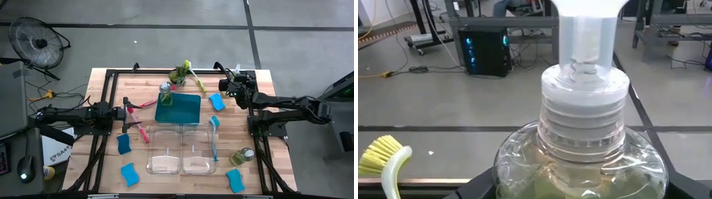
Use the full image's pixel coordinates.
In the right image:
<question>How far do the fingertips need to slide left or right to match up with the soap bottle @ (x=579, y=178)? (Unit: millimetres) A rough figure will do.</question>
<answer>4 mm to the left</answer>
